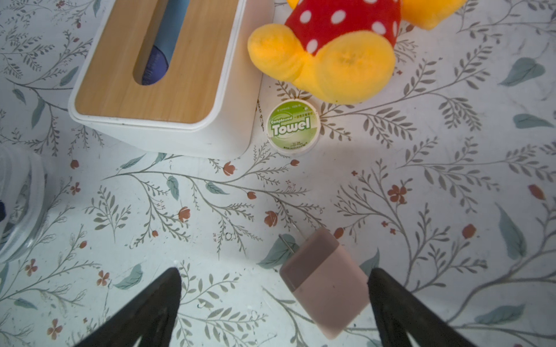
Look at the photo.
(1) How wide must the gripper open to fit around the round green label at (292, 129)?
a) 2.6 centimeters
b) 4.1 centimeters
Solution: b
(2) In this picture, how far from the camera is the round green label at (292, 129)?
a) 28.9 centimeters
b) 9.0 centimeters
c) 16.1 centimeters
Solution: c
